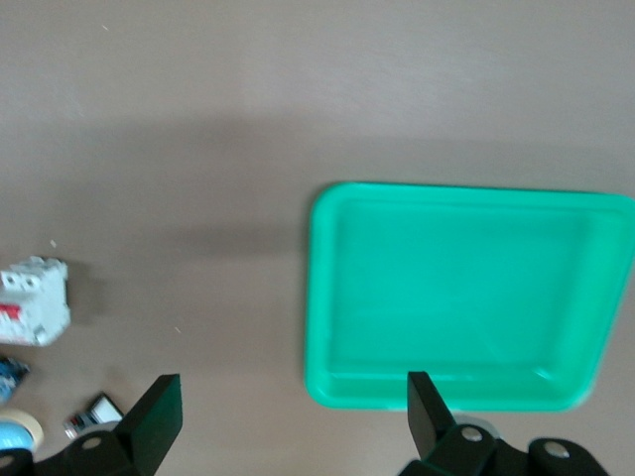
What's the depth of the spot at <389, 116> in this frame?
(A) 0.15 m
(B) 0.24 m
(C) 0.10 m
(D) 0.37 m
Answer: (D) 0.37 m
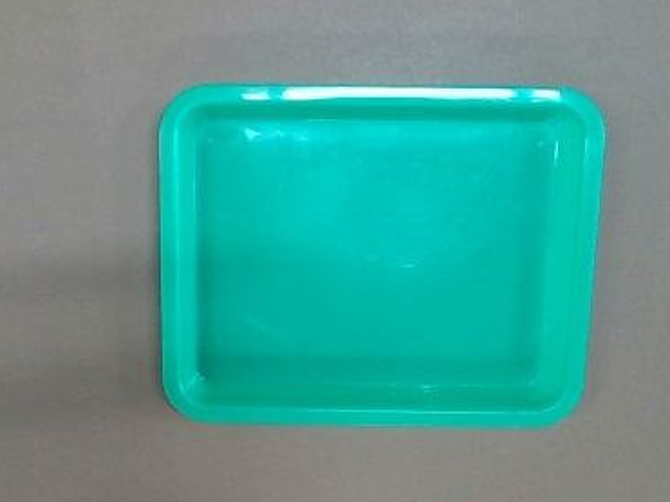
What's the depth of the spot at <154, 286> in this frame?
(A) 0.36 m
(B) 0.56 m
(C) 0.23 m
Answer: (B) 0.56 m
